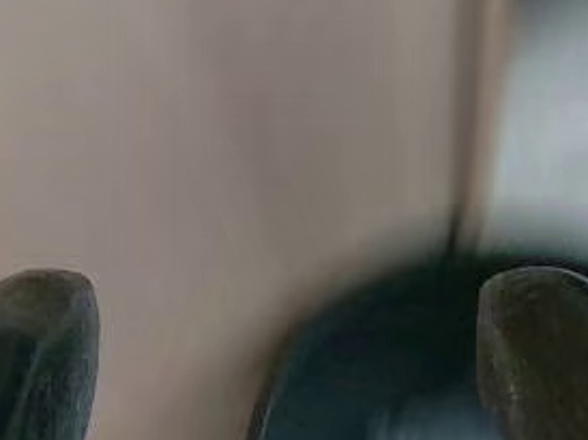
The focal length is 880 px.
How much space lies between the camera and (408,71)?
38.9 centimetres

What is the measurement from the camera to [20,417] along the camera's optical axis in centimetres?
6.6

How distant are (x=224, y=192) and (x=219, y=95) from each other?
6.5 cm

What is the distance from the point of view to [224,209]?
1.317ft

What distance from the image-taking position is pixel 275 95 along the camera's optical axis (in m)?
0.354

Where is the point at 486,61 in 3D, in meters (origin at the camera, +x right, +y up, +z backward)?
(0.089, 0.074, -0.414)

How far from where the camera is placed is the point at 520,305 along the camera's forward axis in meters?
0.096

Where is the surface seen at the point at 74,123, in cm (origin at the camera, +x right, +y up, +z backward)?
(-8.0, 3.5, -30.9)

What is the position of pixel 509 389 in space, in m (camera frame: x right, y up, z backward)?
(0.023, -0.018, -0.095)

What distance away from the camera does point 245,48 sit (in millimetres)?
323

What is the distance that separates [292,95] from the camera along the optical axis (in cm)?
35.9

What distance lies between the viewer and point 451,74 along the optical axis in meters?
0.406

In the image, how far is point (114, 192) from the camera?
35.1 centimetres
